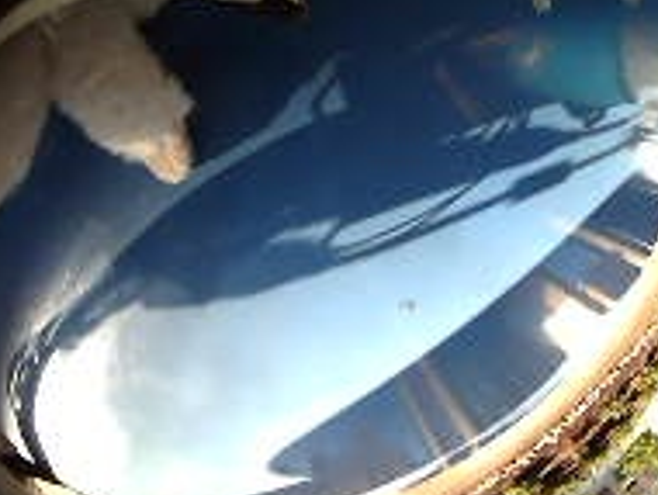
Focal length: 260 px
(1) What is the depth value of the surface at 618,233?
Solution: 13.7 cm.
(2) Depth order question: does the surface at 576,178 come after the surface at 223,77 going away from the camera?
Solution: Yes.
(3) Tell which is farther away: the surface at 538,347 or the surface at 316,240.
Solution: The surface at 538,347.
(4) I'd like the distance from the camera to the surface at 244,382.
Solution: 12.1 cm.
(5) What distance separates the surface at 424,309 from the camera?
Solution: 12.3 cm.
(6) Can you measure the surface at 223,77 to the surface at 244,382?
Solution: 12.9 cm.
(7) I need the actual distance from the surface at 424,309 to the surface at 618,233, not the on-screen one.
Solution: 20.5 cm.
